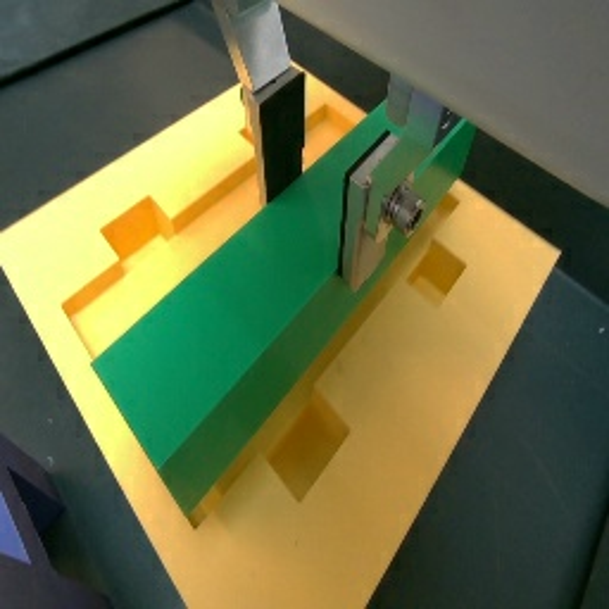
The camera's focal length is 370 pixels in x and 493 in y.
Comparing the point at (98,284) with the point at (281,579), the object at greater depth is the point at (98,284).
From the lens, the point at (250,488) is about 14.8 cm away.
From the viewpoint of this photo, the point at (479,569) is 18.6 cm away.
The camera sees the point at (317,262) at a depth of 13.6 cm.
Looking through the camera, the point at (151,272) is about 20.9 cm away.
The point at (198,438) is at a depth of 11.1 cm.
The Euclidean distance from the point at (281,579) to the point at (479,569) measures 11.4 cm.
